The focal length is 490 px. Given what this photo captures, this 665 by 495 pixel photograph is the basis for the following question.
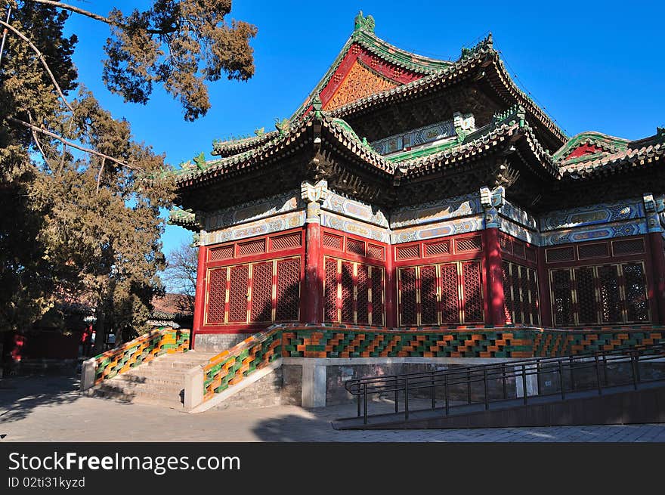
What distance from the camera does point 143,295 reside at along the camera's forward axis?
15.1 meters

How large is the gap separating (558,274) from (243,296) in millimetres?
9224

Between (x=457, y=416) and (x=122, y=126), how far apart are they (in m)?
9.48

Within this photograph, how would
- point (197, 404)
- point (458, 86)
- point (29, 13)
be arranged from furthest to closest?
point (458, 86) → point (29, 13) → point (197, 404)

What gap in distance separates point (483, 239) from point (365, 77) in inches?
315

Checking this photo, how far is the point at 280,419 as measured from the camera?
927 centimetres

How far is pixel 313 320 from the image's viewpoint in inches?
462

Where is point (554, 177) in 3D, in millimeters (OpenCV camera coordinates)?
(6143, -1925, 13453)

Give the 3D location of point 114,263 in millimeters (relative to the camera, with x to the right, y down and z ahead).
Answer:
(-4961, 361, 11055)

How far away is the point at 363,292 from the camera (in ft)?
43.5

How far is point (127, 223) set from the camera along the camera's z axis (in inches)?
415

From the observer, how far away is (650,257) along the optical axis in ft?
42.8

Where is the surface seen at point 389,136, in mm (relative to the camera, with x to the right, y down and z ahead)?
(1892, -3684, 16109)

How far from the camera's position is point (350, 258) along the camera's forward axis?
42.8 feet

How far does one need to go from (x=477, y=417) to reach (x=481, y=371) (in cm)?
345

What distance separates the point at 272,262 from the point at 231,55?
530cm

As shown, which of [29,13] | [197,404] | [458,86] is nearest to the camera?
[197,404]

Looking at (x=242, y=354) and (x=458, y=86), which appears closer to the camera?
(x=242, y=354)

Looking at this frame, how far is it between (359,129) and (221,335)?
8144mm

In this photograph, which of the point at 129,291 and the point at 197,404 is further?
the point at 129,291

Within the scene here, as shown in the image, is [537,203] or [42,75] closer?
[42,75]

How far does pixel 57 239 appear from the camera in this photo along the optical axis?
9.16 metres
